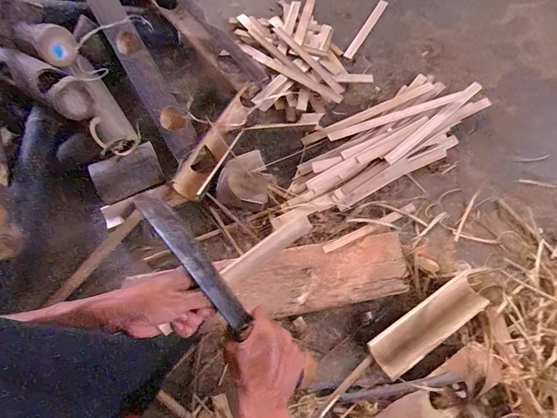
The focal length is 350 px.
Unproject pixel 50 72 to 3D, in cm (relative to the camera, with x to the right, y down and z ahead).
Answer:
(-47.1, -28.1, 71.8)

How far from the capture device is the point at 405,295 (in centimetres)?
68.5

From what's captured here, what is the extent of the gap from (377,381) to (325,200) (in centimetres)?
35.1

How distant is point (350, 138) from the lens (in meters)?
0.79

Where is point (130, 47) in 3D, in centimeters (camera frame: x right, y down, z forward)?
(-33.7, -36.8, 79.5)

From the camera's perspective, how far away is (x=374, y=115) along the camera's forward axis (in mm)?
817

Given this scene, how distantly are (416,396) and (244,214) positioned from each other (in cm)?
44.8

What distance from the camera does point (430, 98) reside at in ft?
2.69

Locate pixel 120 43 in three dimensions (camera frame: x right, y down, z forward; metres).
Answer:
(-0.356, -0.374, 0.786)

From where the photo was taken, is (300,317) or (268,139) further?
(268,139)

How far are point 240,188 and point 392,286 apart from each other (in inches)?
14.14

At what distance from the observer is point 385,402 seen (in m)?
0.60

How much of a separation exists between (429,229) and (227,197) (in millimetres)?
429

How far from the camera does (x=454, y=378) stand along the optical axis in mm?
588

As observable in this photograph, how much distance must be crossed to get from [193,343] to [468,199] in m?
0.64

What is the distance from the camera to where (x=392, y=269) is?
0.66 m

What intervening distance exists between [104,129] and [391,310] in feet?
2.25

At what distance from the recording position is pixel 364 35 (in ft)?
2.96

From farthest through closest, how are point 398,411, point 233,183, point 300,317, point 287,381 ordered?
point 233,183 → point 300,317 → point 398,411 → point 287,381

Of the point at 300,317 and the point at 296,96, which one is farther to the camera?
the point at 296,96

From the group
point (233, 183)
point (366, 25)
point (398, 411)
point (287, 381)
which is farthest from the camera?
point (366, 25)

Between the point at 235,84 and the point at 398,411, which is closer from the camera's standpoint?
the point at 398,411

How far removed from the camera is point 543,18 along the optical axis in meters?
1.01
